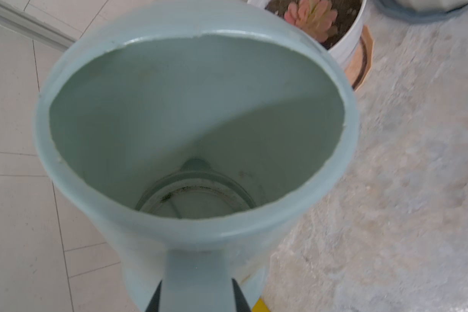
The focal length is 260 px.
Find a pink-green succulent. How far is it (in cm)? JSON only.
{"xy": [311, 14], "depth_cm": 28.9}
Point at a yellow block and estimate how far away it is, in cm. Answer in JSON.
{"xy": [263, 309], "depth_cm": 36.4}
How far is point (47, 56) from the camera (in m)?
0.540
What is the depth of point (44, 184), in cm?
40.4
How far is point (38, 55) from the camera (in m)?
0.523
